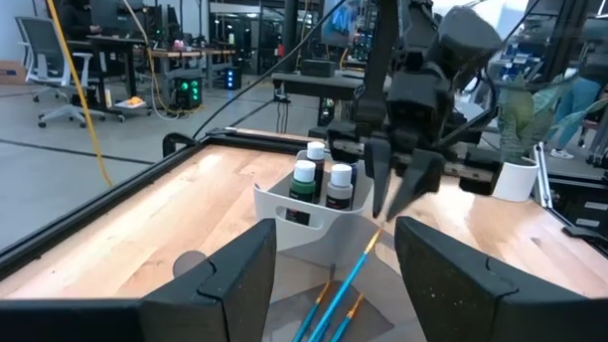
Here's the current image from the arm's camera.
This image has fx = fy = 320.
distance from the white tray @ (x=293, y=210) to the spot at (x=202, y=148) - 44.4 cm.
the white tray @ (x=293, y=210) z-depth - 37.3 cm.
deeper of the spot at (x=202, y=148) and the spot at (x=113, y=293) - The spot at (x=202, y=148).
farther item, the spot at (x=220, y=50) vs the spot at (x=232, y=291) - The spot at (x=220, y=50).
range to the spot at (x=599, y=135) - 349.4 cm.
Distance (the spot at (x=220, y=50), the spot at (x=376, y=19)) - 470.5 cm.
more remote of the spot at (x=101, y=95) and the spot at (x=376, y=19) - The spot at (x=101, y=95).
